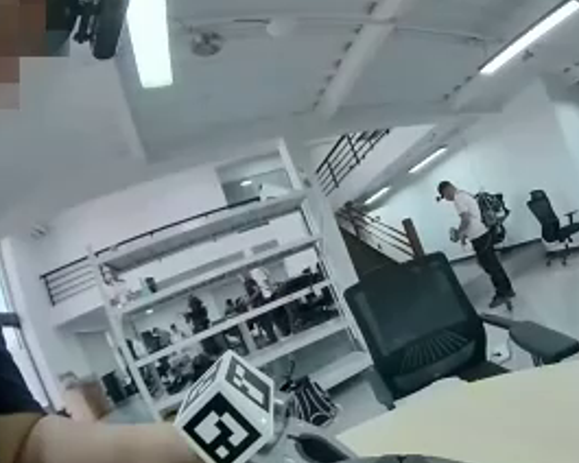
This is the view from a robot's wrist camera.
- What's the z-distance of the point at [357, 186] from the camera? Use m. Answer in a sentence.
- Seen from the camera, the point at [357, 186] lies at a depth of 5.641 m.
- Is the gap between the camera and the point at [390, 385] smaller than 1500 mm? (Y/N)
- Y
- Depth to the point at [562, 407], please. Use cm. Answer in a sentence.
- The distance from the camera to the point at [562, 407] is 30.4 cm.
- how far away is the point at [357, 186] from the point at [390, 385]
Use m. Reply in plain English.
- Straight-line distance, the point at [390, 385] to the point at [357, 186]: 4.752 m.
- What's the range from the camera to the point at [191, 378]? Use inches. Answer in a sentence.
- The distance between the lens and the point at [191, 378] is 107.1 in.
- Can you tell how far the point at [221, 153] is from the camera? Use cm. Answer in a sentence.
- The distance from the camera to the point at [221, 153] is 357.1 cm.
